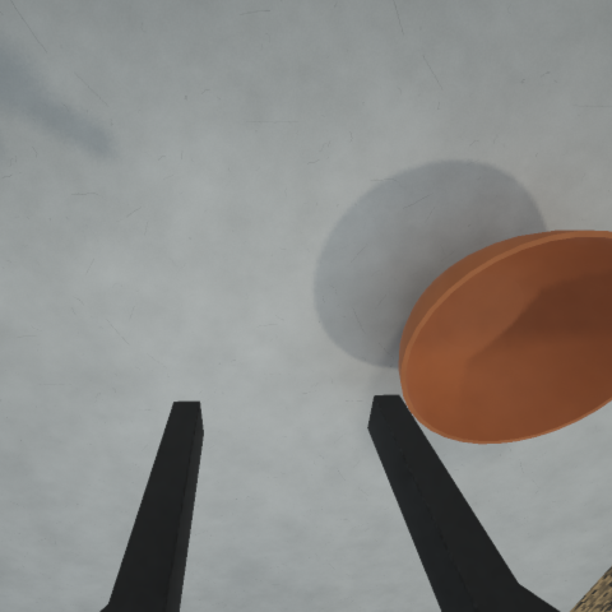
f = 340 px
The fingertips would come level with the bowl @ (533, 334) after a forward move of 4.9 inches.
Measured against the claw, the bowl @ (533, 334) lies right.
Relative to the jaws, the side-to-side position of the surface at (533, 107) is 5.7 inches right.
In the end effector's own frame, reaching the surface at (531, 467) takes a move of 10.3 inches right, 8.6 inches down and 5.3 inches forward.
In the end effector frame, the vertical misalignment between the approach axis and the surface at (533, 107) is 3.3 inches up.
